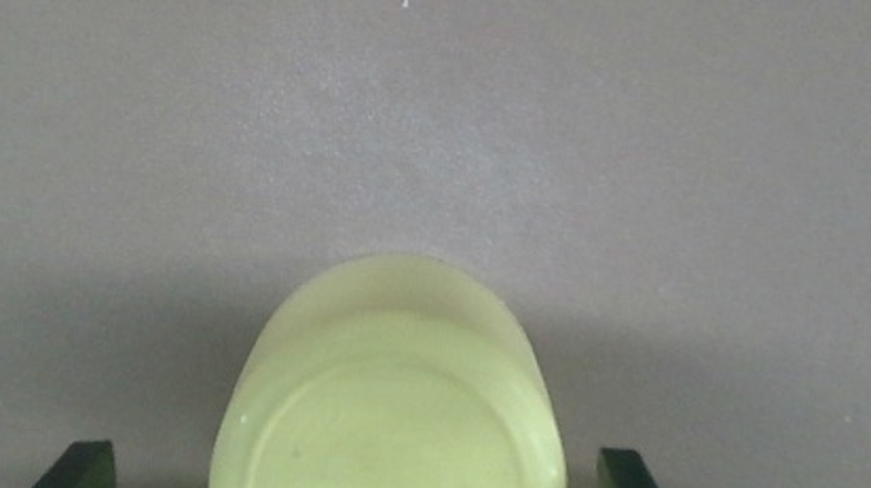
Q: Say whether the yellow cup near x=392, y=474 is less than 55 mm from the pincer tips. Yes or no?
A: yes
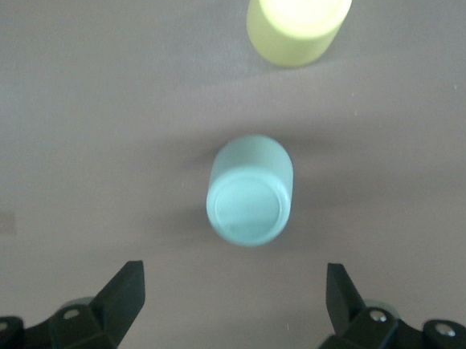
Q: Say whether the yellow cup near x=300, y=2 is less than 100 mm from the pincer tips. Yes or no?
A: no
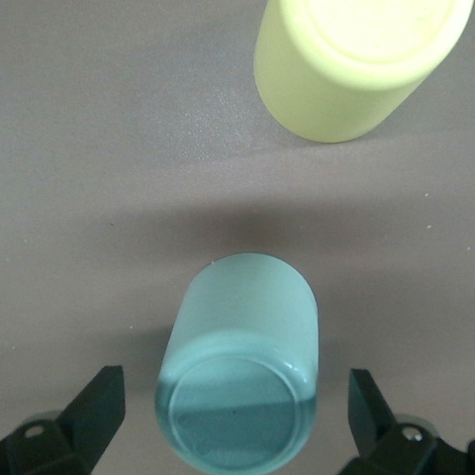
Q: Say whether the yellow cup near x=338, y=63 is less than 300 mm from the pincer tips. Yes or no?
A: yes
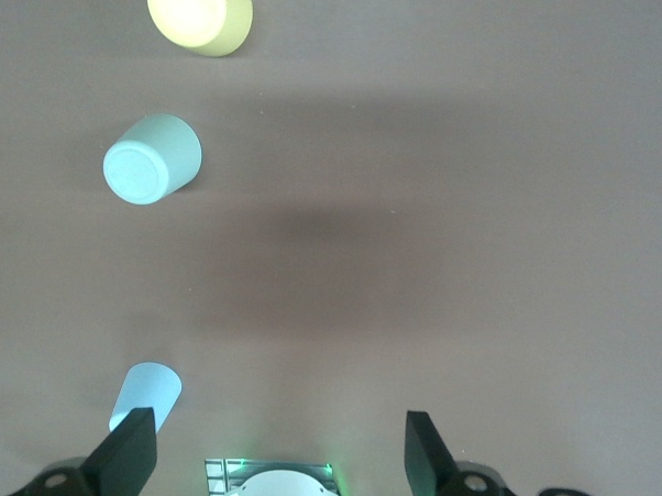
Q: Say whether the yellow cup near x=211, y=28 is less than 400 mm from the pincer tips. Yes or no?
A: yes
